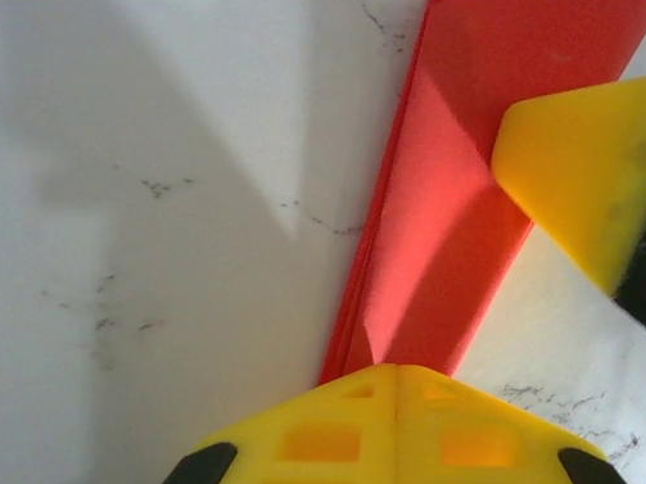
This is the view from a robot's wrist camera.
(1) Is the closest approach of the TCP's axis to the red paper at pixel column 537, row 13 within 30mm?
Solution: Nope
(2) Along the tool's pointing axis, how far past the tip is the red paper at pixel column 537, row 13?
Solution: 0.053m
